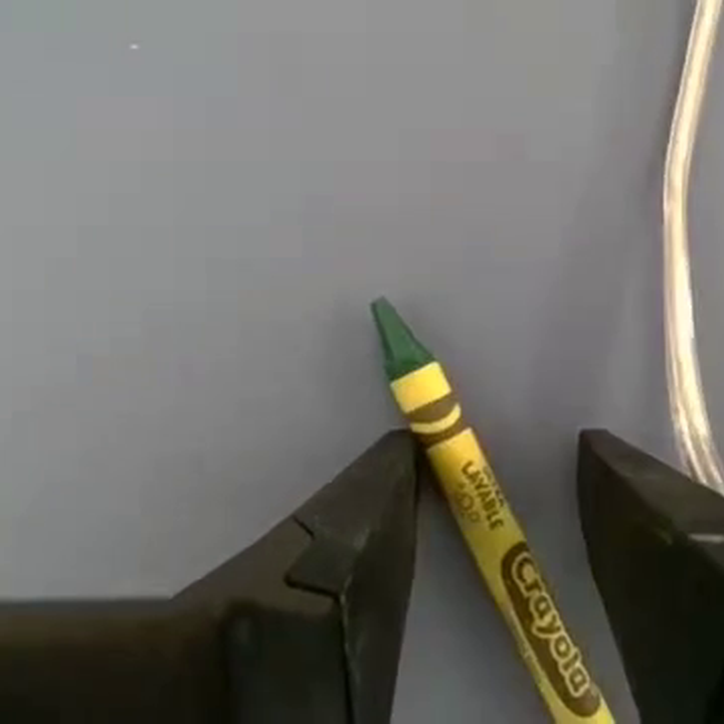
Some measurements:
Q1. How far does the yellow crayon seen at x=419, y=381 sit from the gripper fingertips, in centimetres?
A1. Close to 2.3 cm.

